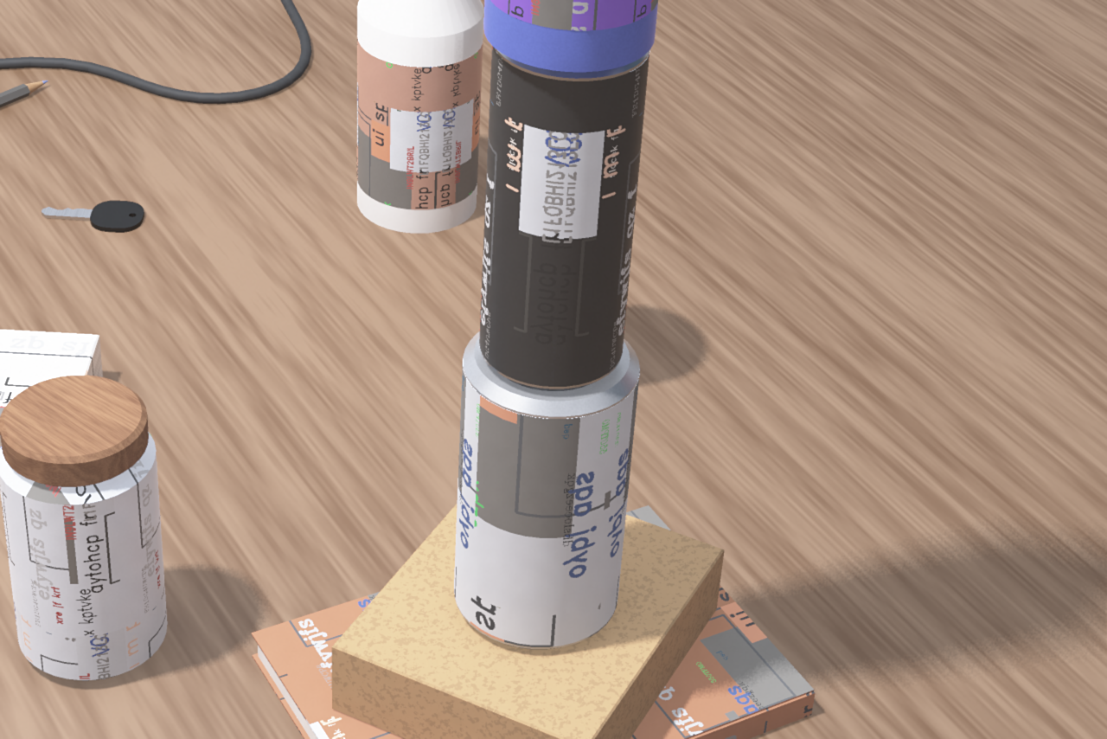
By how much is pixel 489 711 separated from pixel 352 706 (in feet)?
0.218

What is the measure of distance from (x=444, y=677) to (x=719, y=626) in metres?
0.141

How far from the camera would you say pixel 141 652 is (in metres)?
0.897

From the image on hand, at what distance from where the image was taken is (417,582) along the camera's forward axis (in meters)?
0.887

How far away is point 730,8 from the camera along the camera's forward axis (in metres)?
1.433

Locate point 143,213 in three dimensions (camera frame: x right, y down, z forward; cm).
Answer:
(-22.3, -8.5, 118.7)

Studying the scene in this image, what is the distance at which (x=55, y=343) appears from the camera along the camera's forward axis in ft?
3.423

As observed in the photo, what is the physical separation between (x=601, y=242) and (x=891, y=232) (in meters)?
0.496

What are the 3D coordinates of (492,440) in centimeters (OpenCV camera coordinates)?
(-2.2, 2.6, 80.2)

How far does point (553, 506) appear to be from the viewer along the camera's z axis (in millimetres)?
811

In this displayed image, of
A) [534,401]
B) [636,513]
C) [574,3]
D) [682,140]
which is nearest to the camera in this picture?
[574,3]

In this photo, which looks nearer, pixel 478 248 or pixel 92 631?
pixel 92 631

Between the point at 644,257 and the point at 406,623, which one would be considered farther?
the point at 644,257

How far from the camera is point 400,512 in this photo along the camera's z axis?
3.275 ft

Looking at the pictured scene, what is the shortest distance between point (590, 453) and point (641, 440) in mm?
252

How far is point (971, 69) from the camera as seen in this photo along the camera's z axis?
1382mm

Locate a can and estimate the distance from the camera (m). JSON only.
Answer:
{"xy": [559, 220], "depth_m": 0.745}

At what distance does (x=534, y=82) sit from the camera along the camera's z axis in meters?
0.717
